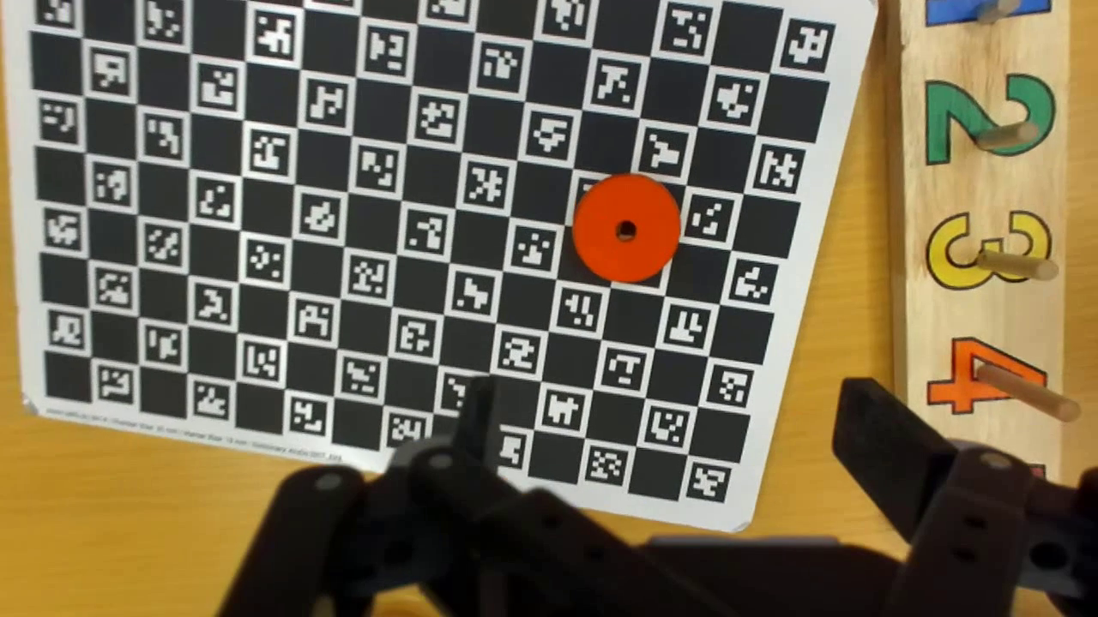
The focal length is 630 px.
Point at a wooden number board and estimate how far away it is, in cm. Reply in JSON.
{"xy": [981, 314], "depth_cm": 22.4}
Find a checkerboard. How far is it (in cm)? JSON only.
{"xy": [387, 257], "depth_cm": 23.5}
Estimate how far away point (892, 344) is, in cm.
23.9
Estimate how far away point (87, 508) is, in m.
0.27
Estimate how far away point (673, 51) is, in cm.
21.1
